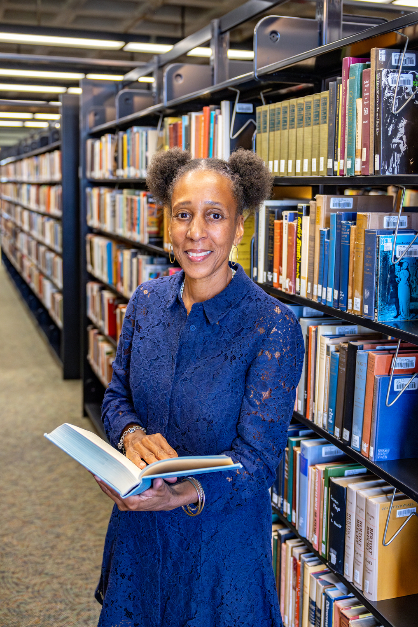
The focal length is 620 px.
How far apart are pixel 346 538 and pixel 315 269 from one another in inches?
31.4

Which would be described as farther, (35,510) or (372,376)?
(35,510)

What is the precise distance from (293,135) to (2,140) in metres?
22.8

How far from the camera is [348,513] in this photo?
1.79 metres

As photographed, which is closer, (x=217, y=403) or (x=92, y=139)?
(x=217, y=403)

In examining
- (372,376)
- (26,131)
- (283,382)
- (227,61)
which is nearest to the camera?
(283,382)

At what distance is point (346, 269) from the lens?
1.72 metres

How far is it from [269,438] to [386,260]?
0.57 m

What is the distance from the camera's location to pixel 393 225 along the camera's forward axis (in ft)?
5.31

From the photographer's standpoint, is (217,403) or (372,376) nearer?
(217,403)

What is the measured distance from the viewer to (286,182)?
1.98 m

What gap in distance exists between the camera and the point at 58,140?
7363 millimetres

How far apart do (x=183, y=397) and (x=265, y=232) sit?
0.97m

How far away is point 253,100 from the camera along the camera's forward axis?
2611 millimetres

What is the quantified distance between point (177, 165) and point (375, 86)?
1.74 feet

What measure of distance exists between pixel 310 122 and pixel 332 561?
1335 mm

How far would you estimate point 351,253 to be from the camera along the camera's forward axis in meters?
1.69

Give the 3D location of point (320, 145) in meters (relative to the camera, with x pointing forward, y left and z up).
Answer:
(1.83, -0.33, 0.50)

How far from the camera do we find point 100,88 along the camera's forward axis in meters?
4.63

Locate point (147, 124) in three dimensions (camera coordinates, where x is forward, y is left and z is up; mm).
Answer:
(4047, 405, 1239)

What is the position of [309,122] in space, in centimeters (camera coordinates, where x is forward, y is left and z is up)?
(189, -31, 59)

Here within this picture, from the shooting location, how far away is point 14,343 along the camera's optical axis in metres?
7.46

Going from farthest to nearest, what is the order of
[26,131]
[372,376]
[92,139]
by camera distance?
[26,131] → [92,139] → [372,376]
